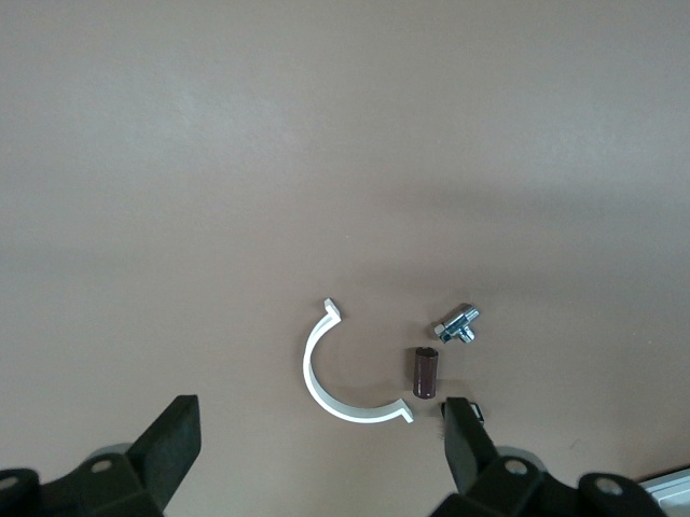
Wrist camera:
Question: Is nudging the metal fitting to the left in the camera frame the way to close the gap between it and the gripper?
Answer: yes

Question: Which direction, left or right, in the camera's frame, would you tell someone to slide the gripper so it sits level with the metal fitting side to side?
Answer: right

